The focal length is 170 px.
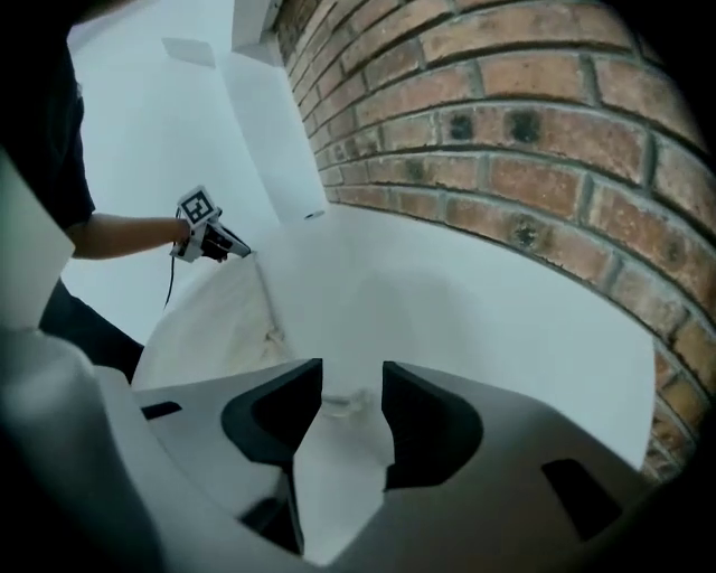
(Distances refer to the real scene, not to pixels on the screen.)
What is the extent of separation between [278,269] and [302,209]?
1.238ft

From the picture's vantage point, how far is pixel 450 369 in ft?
0.349

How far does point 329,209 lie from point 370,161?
0.789ft

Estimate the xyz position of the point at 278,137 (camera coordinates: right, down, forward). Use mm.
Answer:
(-253, -471, 420)

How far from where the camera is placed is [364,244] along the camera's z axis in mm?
278

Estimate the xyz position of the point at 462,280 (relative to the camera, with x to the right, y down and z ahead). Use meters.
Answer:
(0.116, -0.001, 0.166)

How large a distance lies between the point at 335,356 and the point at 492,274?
0.613 feet

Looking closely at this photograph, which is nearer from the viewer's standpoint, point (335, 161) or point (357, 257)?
point (357, 257)

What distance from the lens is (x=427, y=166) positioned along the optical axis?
216 millimetres

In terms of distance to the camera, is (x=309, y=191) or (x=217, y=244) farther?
(x=309, y=191)

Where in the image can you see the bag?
(218, 325)

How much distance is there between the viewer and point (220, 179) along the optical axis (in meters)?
0.429

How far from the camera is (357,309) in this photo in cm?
17.6

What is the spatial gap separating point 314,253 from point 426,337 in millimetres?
239

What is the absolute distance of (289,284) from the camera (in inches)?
9.68

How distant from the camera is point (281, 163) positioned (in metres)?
0.471

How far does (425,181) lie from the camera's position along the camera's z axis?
23.5 centimetres

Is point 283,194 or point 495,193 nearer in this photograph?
point 495,193
